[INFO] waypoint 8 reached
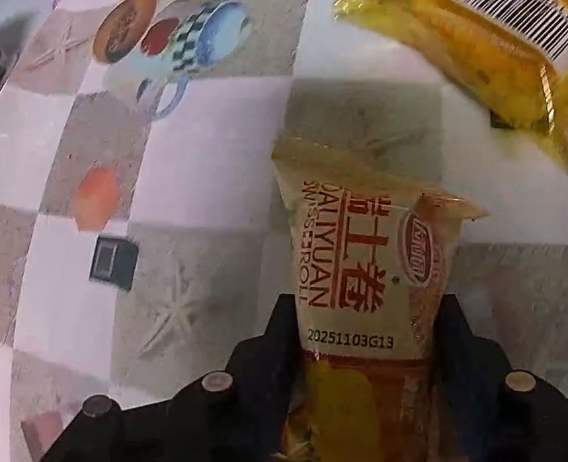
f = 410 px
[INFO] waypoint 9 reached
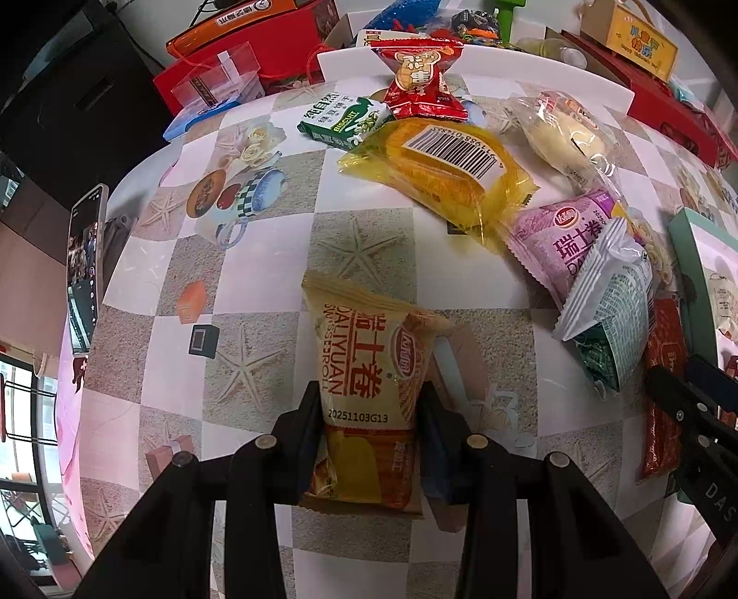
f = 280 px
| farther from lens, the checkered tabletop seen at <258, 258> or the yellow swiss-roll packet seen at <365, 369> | checkered tabletop |
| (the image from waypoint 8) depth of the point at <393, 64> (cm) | 15.4 |
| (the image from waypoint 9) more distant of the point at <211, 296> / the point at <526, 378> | point at <211, 296> |
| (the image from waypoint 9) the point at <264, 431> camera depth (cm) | 13.5 |
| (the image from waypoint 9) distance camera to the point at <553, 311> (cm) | 13.1 |
